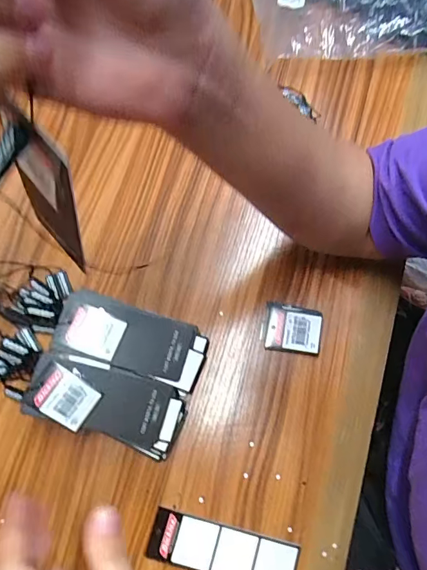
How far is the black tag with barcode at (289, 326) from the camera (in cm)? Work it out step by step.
Edges: (264, 326), (321, 334)
Physical size ≈ 5.4 cm
Size in pixels = √((321 − 264)² + (334 − 326)²) = 58 px
Focal length ≈ 400 px
Depth = focal length × physical size / size in pixels = 400 × 5.4 / 58 = 37.2 cm
